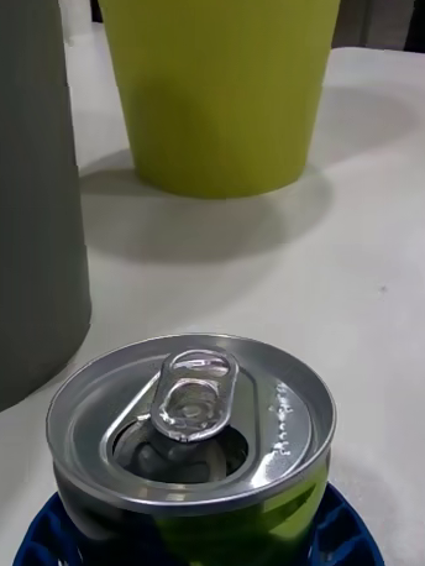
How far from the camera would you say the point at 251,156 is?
14.85 inches

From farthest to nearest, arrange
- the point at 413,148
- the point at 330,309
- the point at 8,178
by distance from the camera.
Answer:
the point at 413,148, the point at 330,309, the point at 8,178

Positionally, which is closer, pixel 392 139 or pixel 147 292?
pixel 147 292

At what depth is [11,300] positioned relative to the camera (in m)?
0.201

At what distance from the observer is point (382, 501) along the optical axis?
7.21 inches

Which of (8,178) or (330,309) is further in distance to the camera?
(330,309)

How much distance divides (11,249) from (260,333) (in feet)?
0.440

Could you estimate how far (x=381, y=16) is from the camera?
2.939 m

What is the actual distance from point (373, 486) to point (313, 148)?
359 millimetres

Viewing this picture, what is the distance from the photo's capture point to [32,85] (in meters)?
0.176

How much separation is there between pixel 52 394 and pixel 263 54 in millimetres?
253

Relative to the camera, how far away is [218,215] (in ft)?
1.230

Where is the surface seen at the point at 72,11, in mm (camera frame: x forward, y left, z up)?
(951, 264, 509)

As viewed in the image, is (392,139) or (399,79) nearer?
(392,139)

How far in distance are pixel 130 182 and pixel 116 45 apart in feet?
0.351

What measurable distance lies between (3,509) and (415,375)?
0.196 metres

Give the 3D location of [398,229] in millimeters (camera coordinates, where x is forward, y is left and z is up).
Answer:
(351, -132, 38)

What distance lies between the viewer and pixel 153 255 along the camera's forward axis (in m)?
0.331

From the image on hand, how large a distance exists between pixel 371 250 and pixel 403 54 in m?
0.588

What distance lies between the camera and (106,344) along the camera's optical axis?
10.23 inches

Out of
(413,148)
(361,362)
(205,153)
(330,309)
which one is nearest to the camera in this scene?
(361,362)

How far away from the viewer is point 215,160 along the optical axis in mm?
376

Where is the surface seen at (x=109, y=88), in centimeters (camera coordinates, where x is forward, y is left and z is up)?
(67.5, 13.9, 26.1)
